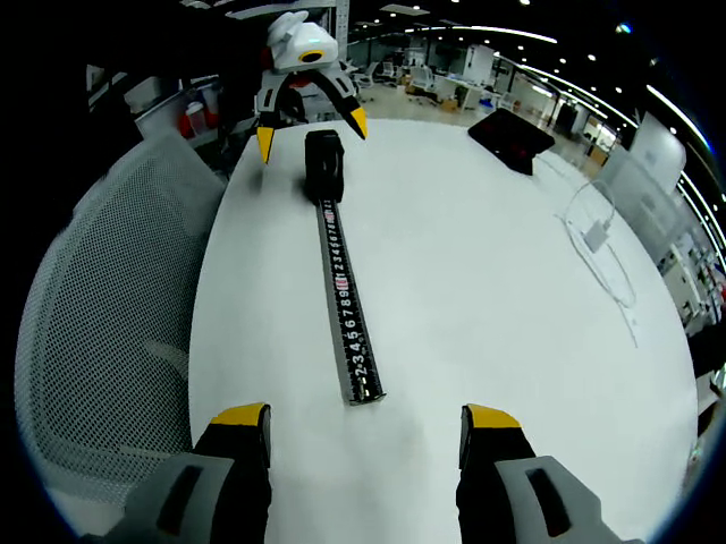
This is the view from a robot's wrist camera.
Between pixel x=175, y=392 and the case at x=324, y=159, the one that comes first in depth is pixel x=175, y=392.
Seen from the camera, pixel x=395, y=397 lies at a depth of 16.8 centimetres.
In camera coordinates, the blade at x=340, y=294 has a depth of 20.3 centimetres.
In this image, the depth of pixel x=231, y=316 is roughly 19.7 centimetres.
